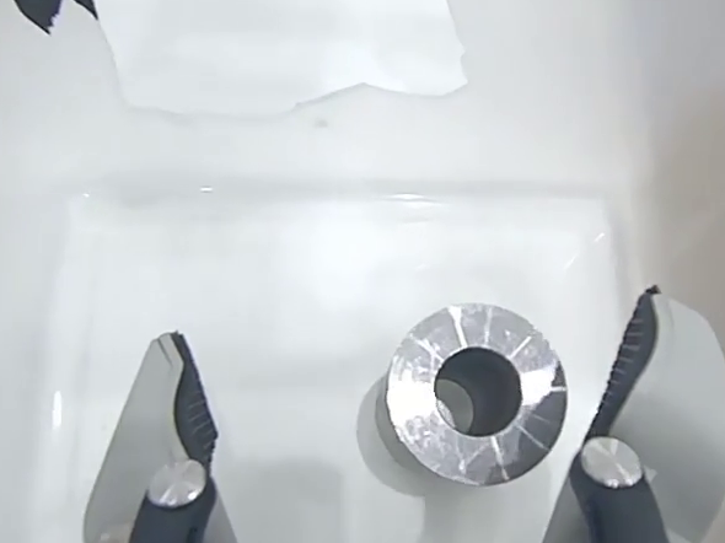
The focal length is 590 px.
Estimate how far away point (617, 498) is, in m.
0.082
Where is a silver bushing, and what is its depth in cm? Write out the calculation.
Location: (511, 437)
Endpoints: (391, 360), (561, 428)
Size in pixels = sqrt((561 - 391)**2 + (428 - 360)**2) = 183 px
True size ~ 3.8 cm
Depth = focal length * true size / size in pixels = 590 * 3.8 / 183 = 12.3 cm
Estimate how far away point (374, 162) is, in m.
0.170
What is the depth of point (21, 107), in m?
0.140
